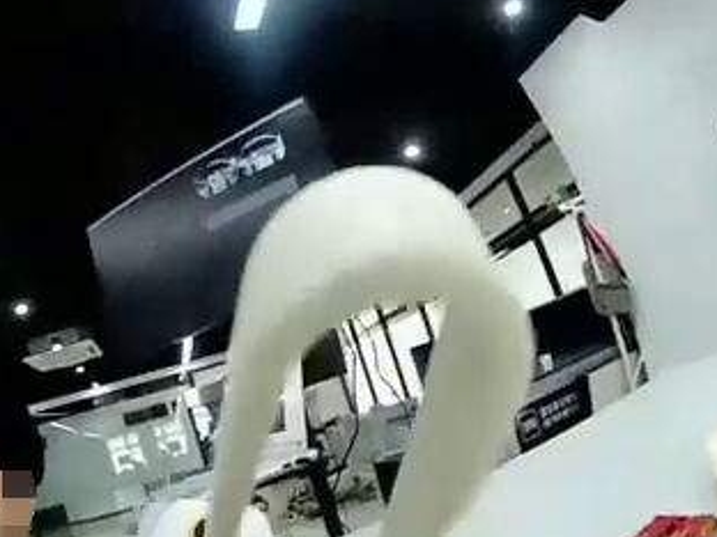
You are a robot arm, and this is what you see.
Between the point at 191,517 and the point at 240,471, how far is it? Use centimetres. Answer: Roughly 19.8 centimetres
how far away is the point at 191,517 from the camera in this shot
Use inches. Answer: Roughly 8.3 inches
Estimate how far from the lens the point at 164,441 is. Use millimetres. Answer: Roughly 4934 millimetres
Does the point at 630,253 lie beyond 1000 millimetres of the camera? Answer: Yes
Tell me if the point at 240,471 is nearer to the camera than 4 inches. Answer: Yes
